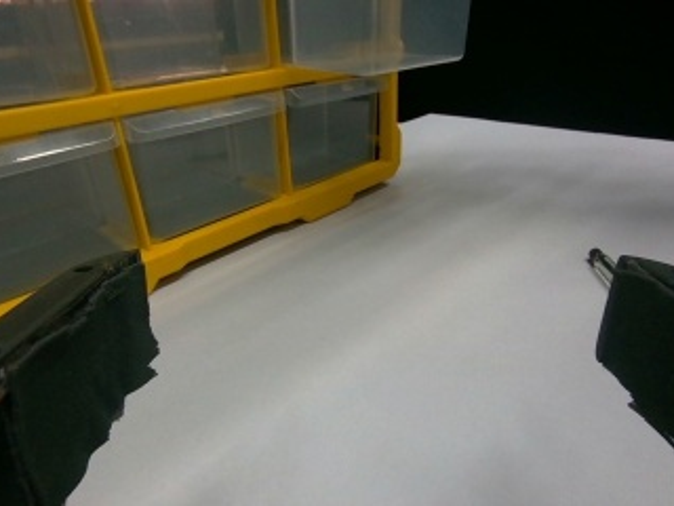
**Question:** Does the organiser near (201,100) fall at a range of less than 120 mm from the camera? Write 1 for yes and 0 for no.
**Answer:** 0

**Question:** Determine whether pixel (466,357) or pixel (458,481) is closer to the camera.
**Answer:** pixel (458,481)

**Question:** depth from camera for pixel (409,249)
Give it in mm. Digits only.
**Answer:** 331

**Question:** What is the Euclidean distance between the organiser near (201,100) and pixel (458,260)? Give it in mm. Digits only.
**Answer:** 197

**Question:** Please estimate how far pixel (270,93) lies from pixel (584,112). Give it in mm. Digits only.
**Answer:** 479

